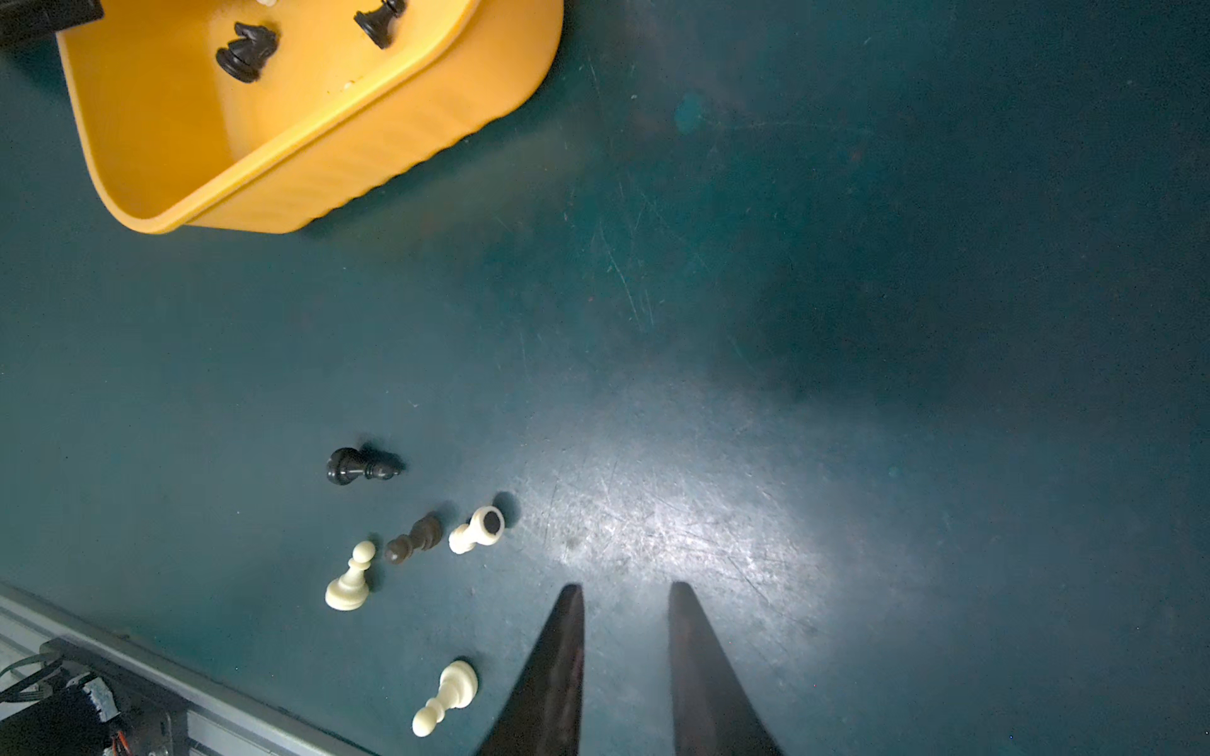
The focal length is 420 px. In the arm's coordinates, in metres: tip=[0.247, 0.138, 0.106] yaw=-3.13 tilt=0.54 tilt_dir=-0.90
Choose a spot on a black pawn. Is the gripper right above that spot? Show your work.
Black pawn: at (358, 465)
Going straight down, the gripper lands at: (692, 484)
Offset right in the picture ~ -0.186 m
Offset up in the picture ~ -0.007 m, after correcting for the viewing angle (in raw pixels, the point is above the landing spot)
Picture right, in the arm's axes = (cos(yaw), sin(yaw)) = (cos(-3.13), sin(-3.13)) = (-1.000, -0.012)
Picture up, in the arm's axes = (-sin(yaw), cos(yaw)) = (0.012, -1.000)
Move = offset right * picture right + offset up * picture up = -0.186 * (-1.000, -0.012) + (-0.007) * (0.012, -1.000) = (0.186, 0.009) m
Target = tip + move = (0.247, 0.138) + (0.186, 0.009) = (0.433, 0.147) m
Length of the move = sqrt(0.186**2 + 0.009**2) = 0.186 m
Lined up (within 0.02 m)? 0.186 >= 0.02, so no
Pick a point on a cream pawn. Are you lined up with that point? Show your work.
Cream pawn: at (349, 578)
Going straight down, the gripper lands at: (692, 484)
Offset right in the picture ~ -0.196 m
Offset up in the picture ~ -0.070 m
Picture right, in the arm's axes = (cos(yaw), sin(yaw)) = (cos(-3.13), sin(-3.13)) = (-1.000, -0.012)
Picture up, in the arm's axes = (-sin(yaw), cos(yaw)) = (0.012, -1.000)
Move = offset right * picture right + offset up * picture up = -0.196 * (-1.000, -0.012) + (-0.070) * (0.012, -1.000) = (0.195, 0.072) m
Target = tip + move = (0.247, 0.138) + (0.195, 0.072) = (0.442, 0.210) m
Length of the move = sqrt(0.195**2 + 0.072**2) = 0.208 m
Lined up (within 0.02 m)? 0.208 >= 0.02, so no
